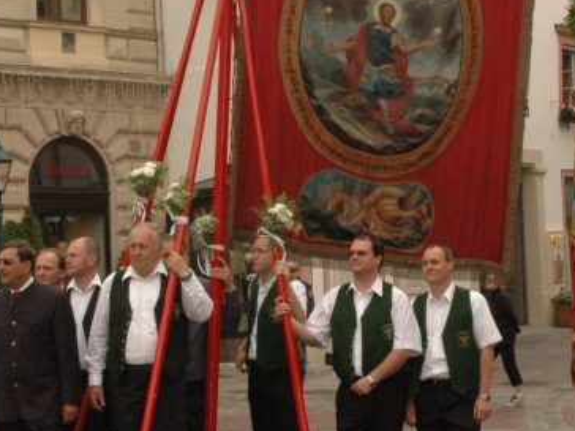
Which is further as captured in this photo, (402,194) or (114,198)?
(114,198)

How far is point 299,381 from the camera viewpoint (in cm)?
886

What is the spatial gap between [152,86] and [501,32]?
17.9 meters

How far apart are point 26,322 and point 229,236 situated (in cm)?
144

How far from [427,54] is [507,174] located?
3.59ft

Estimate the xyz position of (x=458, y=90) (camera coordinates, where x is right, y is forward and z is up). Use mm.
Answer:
(1222, 10305, 889)

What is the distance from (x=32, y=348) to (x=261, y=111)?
2120 mm

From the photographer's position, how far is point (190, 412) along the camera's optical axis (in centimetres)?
967

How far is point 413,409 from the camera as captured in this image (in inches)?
354

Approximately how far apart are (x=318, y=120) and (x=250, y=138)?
0.59 metres

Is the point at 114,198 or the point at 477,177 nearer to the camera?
the point at 477,177

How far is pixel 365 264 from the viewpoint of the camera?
8738mm

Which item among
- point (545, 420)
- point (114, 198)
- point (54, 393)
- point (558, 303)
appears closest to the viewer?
point (54, 393)

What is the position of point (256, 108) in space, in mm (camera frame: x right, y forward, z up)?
(-194, 9123, 677)

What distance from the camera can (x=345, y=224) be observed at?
9810mm

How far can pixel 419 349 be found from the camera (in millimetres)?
8709

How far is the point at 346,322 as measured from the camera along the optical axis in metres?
8.79

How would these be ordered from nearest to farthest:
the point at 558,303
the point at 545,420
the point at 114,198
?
the point at 545,420
the point at 114,198
the point at 558,303

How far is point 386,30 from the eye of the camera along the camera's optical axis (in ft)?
32.7

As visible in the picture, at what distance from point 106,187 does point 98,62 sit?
92.2 inches

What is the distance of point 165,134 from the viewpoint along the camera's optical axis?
9.31 m

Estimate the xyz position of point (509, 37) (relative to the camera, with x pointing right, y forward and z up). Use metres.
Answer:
(1.60, 10.45, 1.29)

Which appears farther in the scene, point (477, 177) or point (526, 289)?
point (526, 289)
